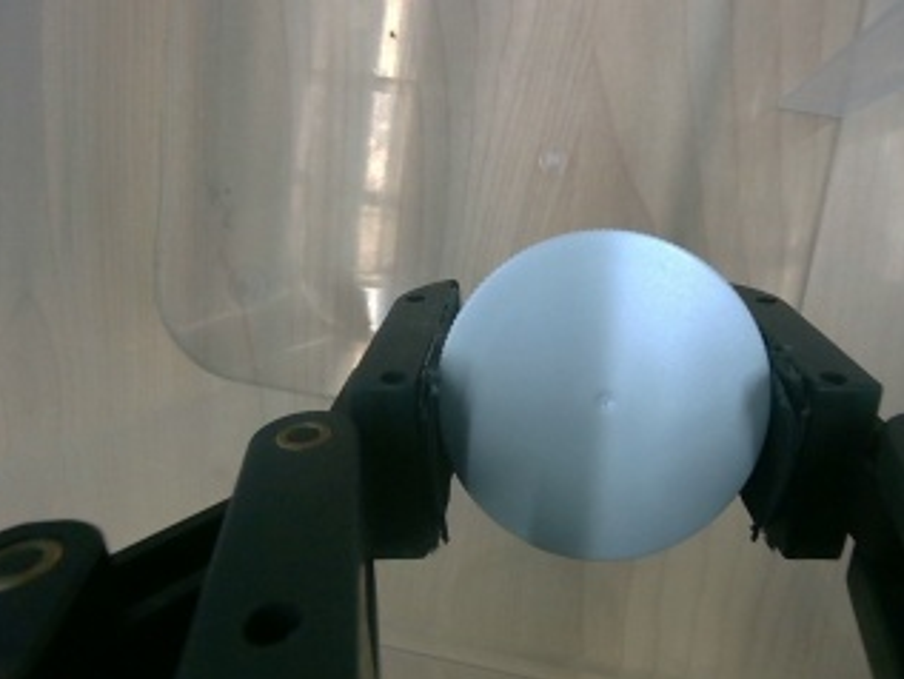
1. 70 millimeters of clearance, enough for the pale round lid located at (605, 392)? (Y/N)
Y
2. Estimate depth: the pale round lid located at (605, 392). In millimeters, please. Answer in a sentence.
From the lens, the pale round lid located at (605, 392) is about 84 millimeters away.
